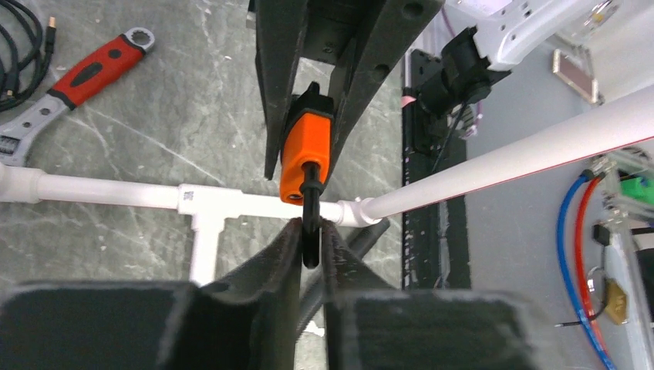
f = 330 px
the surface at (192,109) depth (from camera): 413 mm
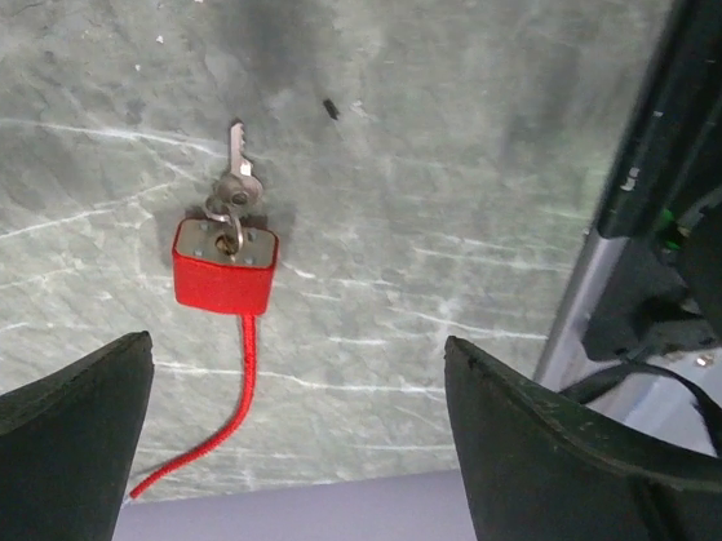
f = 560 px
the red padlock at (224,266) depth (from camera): 176 mm
